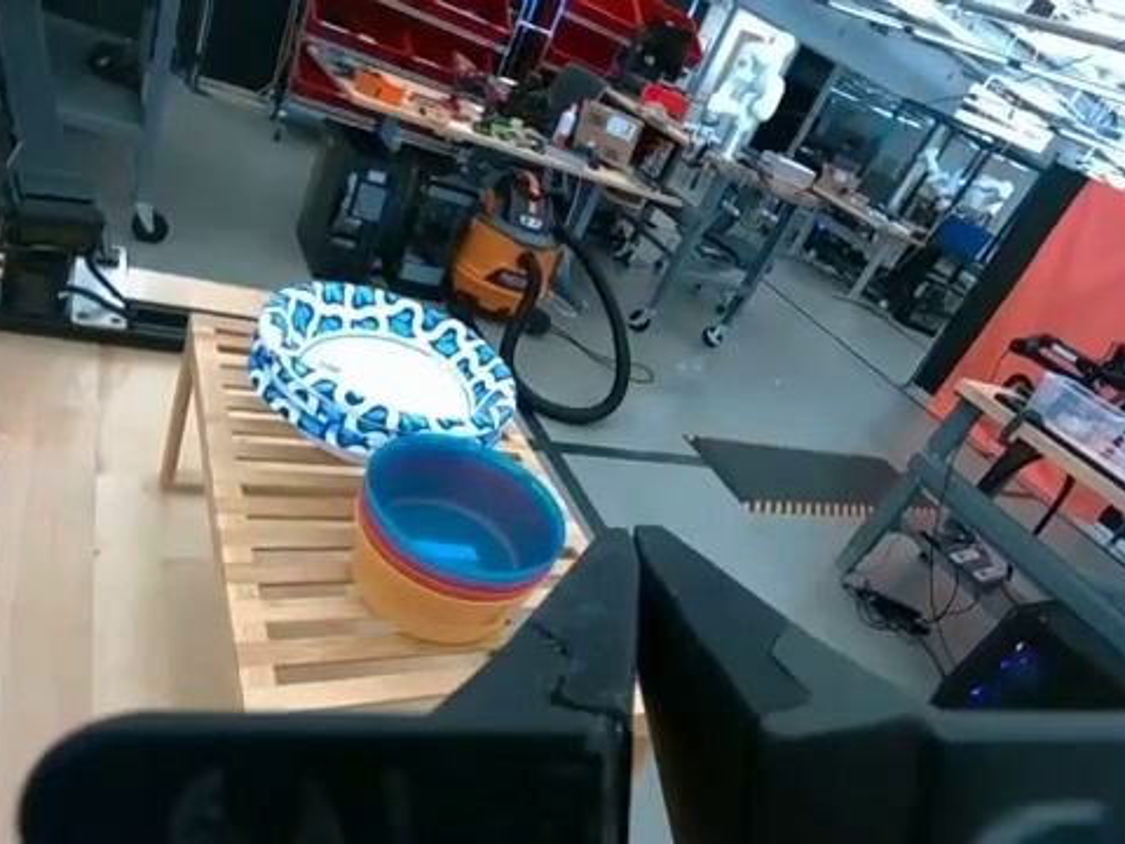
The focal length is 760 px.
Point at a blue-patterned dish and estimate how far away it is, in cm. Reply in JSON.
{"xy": [371, 366], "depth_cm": 58.5}
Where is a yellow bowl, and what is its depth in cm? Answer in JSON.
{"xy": [434, 617], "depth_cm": 39.7}
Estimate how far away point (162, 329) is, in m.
0.82
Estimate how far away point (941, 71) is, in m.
5.46
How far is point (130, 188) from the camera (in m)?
2.97
